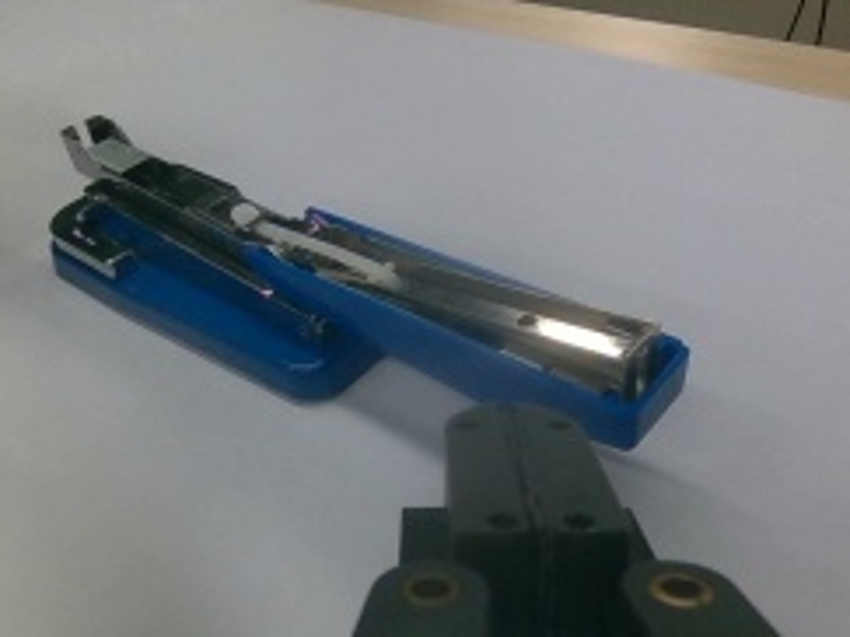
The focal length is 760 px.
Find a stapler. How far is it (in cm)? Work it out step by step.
Position in the image: (299, 295)
Edge pixels: (321, 398), (381, 237)
Size in pixels = √((381 - 321)² + (398 - 237)²) = 172 px
Real size ≈ 4.4 cm
Distance from the camera = focal length × real size / size in pixels = 760 × 4.4 / 172 = 19.4 cm
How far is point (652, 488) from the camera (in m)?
0.171
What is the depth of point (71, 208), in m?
0.256
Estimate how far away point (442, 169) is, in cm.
28.2
